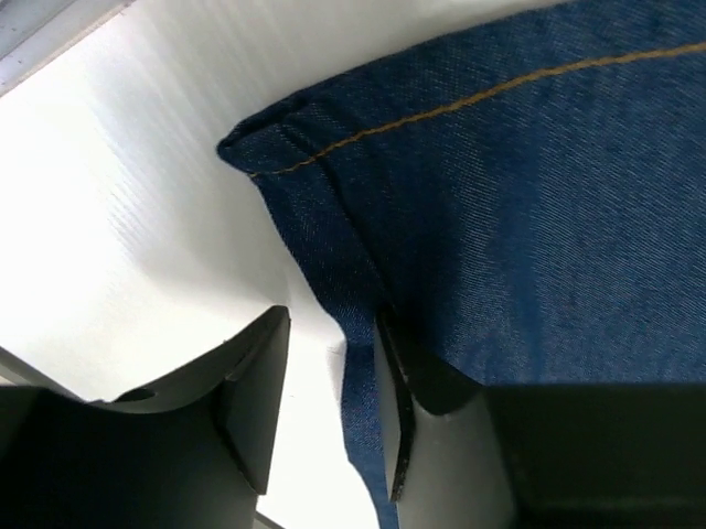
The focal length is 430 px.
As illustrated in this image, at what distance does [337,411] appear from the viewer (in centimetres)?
20.6

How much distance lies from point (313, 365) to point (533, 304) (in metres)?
0.091

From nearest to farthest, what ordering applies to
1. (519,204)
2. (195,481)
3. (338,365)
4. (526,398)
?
1. (526,398)
2. (195,481)
3. (519,204)
4. (338,365)

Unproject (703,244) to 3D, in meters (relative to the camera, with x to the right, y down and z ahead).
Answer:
(0.093, -0.006, 0.112)

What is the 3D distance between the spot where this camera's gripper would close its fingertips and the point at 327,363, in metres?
0.036

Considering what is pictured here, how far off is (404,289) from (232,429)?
7.1cm

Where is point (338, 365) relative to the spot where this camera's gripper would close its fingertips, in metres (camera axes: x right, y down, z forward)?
(0.003, 0.023, 0.029)

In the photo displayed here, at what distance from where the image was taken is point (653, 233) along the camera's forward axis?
112 millimetres

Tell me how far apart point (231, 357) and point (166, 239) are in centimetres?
6.4

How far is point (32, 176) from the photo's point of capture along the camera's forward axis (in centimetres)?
13.3

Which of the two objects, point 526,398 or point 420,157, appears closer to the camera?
point 526,398

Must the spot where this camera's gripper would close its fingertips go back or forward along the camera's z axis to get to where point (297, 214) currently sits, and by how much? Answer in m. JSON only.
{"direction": "back", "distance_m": 0.027}

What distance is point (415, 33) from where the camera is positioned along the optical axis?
8.8 cm

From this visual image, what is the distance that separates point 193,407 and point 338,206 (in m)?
0.068

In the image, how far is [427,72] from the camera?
92mm

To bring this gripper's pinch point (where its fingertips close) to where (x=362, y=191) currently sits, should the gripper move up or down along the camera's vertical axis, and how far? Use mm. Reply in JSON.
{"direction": "up", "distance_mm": 37}

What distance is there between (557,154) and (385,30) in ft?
0.159

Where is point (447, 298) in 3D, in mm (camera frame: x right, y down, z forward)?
(32, 9, 135)

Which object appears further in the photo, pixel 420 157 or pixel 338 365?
pixel 338 365

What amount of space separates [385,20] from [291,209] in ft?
0.176

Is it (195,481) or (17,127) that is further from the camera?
(17,127)

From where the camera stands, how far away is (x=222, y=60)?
0.098 metres

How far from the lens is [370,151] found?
0.353 ft

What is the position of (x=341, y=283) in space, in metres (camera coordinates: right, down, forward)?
(-0.001, 0.005, 0.137)

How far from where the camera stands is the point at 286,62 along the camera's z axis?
0.315 ft

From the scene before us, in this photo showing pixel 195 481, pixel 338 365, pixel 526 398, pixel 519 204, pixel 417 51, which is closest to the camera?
pixel 526 398

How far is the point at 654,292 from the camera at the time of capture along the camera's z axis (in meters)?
0.125
